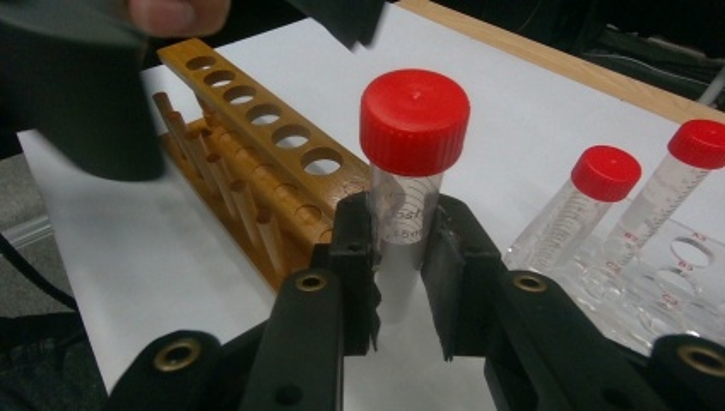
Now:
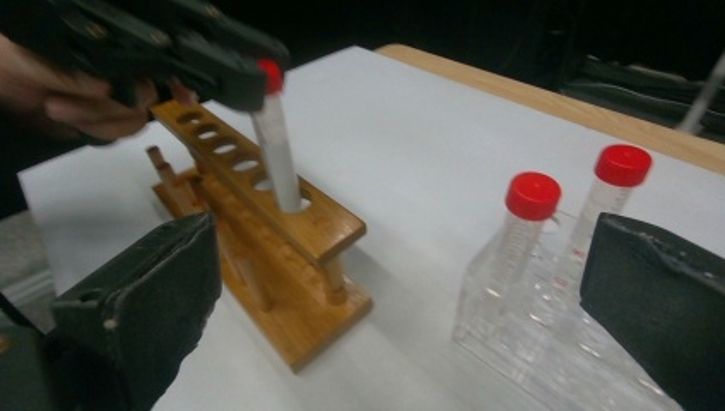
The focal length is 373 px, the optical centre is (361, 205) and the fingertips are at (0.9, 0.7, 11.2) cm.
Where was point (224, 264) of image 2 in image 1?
[240, 225]
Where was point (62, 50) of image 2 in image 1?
out of view
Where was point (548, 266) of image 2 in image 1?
[589, 248]
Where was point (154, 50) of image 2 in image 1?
out of view
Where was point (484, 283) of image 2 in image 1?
[526, 263]
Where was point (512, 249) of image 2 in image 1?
[563, 229]
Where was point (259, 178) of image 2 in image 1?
[281, 135]
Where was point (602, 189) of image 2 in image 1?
[675, 169]
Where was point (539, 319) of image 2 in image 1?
[584, 303]
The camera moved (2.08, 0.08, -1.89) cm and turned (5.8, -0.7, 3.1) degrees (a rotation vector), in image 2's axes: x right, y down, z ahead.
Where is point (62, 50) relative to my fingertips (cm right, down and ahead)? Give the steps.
Same point in image 1: out of view, so can't triangulate
Estimated depth ≈ 15.2 cm
Right of the camera = (x - centre x) * depth / focal length = (62 - 361) * 15.2 / 373 = -12.2 cm
Down from the camera = (y - centre y) * depth / focal length = (50 - 205) * 15.2 / 373 = -6.3 cm
From the fingertips = (right, down, depth) - fingertips = (-12.2, -6.3, 15.2) - (0.9, 0.7, 11.2) = (-13.1, -7.0, 4.0) cm
Between the fingers? no
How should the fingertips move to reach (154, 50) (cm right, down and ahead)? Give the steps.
Same point in image 1: out of view, so can't triangulate
Estimated depth ≈ 15.4 cm
Right of the camera = (x - centre x) * depth / focal length = (154 - 361) * 15.4 / 373 = -8.5 cm
Down from the camera = (y - centre y) * depth / focal length = (50 - 205) * 15.4 / 373 = -6.4 cm
From the fingertips = (right, down, depth) - fingertips = (-8.5, -6.4, 15.4) - (0.9, 0.7, 11.2) = (-9.4, -7.1, 4.2) cm
Between the fingers? no
